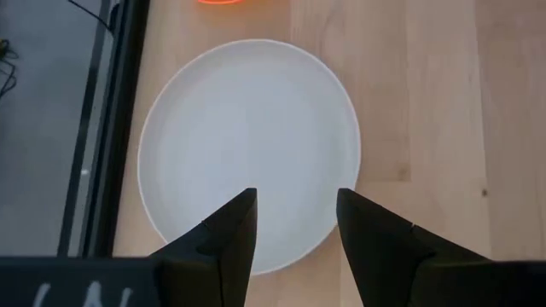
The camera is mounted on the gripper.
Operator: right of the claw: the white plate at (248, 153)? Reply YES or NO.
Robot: NO.
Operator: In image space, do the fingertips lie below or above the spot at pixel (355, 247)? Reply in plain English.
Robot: In the picture, the fingertips are above the spot at pixel (355, 247).
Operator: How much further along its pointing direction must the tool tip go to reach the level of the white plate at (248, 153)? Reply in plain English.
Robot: Approx. 4.9 inches.
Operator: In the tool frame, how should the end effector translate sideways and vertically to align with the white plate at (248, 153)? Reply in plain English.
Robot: Move the gripper 1.3 inches to the left and 0.9 inches down.
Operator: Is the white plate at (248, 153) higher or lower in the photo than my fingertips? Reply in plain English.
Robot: The white plate at (248, 153) is higher in the photo.
